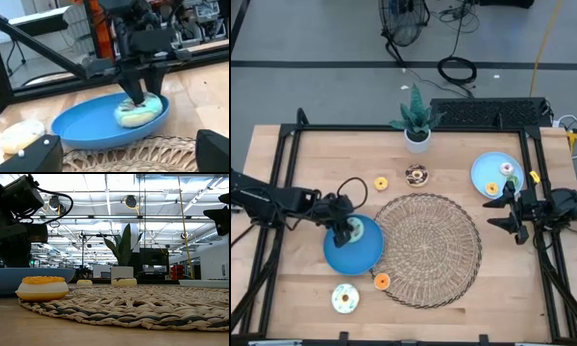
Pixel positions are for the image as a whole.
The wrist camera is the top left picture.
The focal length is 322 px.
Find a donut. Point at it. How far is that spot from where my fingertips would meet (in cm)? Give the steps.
Where the fingertips would meet: pixel (131, 143), depth ~ 10.9 cm
Donut: pixel (140, 111), depth ~ 49.1 cm
Ahead = object depth - fingertip depth = 49.1 - 10.9 = 38.2 cm
Right of the fingertips ~ 5.0 cm
Down from the fingertips ~ 1.6 cm
Straight-line distance = sqrt(ahead**2 + right**2 + down**2) = sqrt(38.2**2 + 5.0**2 + 1.6**2) = 38.6 cm
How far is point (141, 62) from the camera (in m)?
0.52
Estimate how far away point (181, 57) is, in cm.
54.5
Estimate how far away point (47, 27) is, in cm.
263.0
